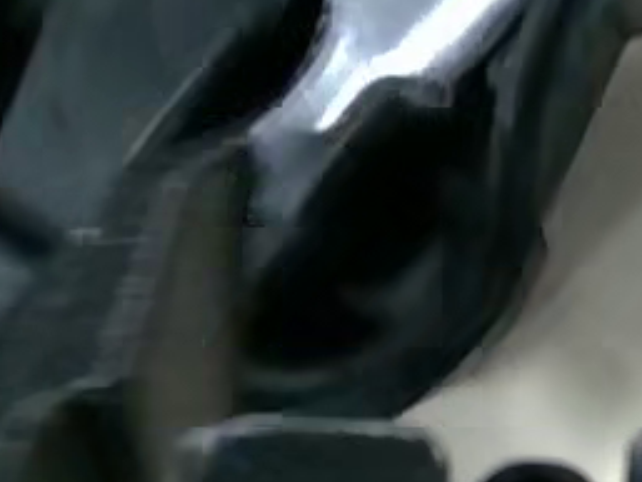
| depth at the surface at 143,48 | 13.4 cm. |
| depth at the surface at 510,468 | 7.2 cm. |
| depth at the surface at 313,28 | 12.4 cm. |
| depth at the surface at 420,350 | 11.1 cm. |
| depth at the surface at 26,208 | 14.4 cm. |
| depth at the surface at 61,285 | 7.6 cm. |
